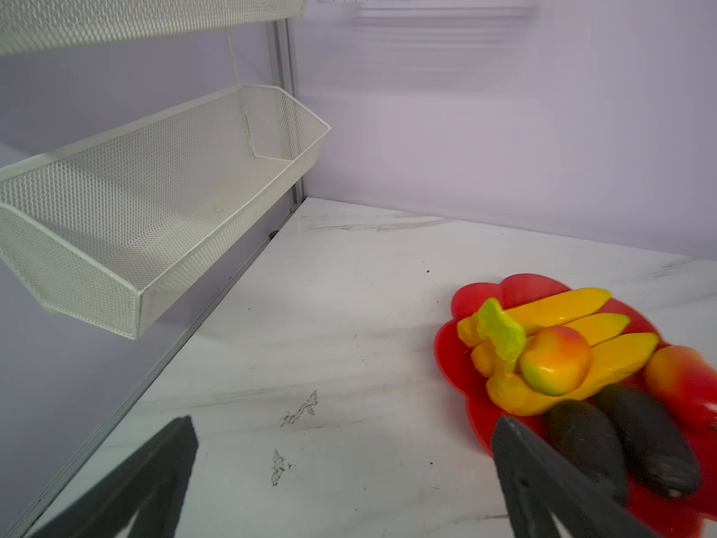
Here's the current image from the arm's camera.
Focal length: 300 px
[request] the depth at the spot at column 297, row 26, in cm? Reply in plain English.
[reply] From where the picture was taken, the spot at column 297, row 26 is about 51.3 cm away.
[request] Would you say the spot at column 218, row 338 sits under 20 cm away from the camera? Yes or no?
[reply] no
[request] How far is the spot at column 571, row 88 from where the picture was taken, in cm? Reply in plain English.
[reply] The range from the camera to the spot at column 571, row 88 is 45.9 cm.
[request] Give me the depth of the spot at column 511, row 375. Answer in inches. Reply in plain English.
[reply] The camera is separated from the spot at column 511, row 375 by 11.1 in.
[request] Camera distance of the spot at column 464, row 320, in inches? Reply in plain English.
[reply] The camera sees the spot at column 464, row 320 at a depth of 12.5 in.
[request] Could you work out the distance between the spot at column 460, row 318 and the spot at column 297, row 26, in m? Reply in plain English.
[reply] The vector from the spot at column 460, row 318 to the spot at column 297, row 26 has a length of 0.523 m.
